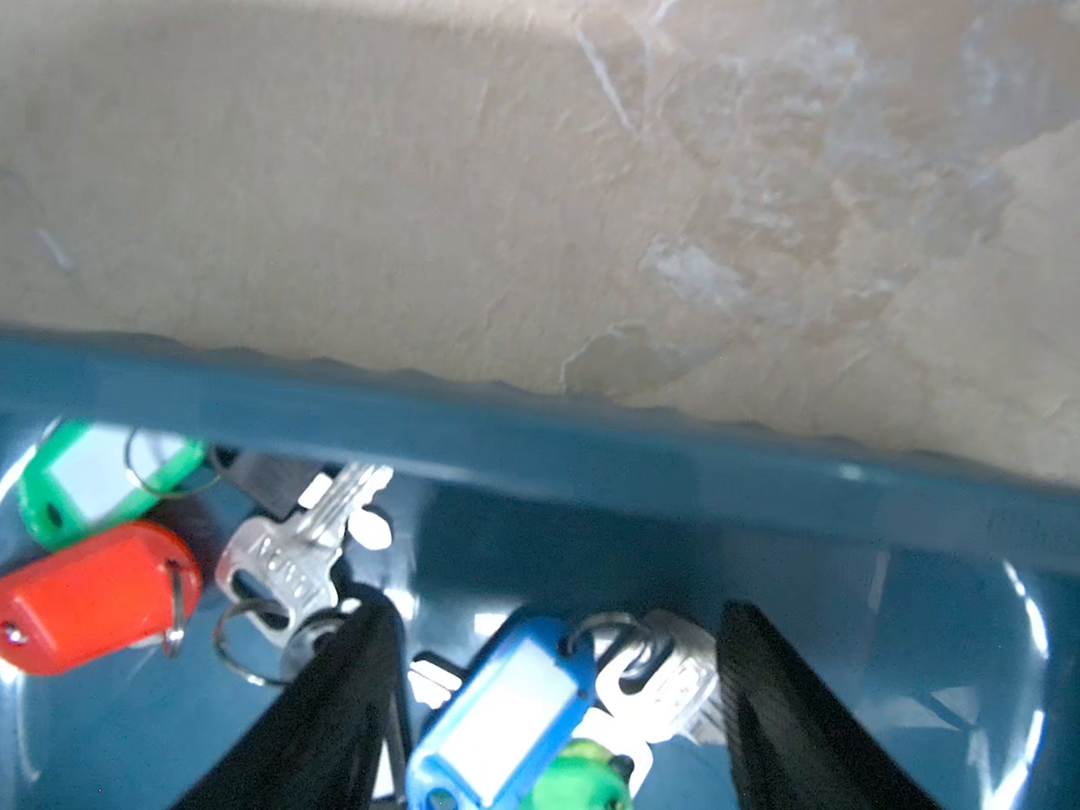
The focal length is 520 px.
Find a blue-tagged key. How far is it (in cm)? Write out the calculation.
Location: (506, 710)
Edges: (455, 693), (550, 762)
Apparent span = √((550 − 455)² + (762 − 693)²) = 117 px
Real span ≈ 2.2 cm
Depth = focal length × real span ÷ apparent span = 520 × 2.2 ÷ 117 = 9.8 cm
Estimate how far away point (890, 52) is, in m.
0.10
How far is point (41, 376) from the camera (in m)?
0.04
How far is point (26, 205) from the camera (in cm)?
10.6
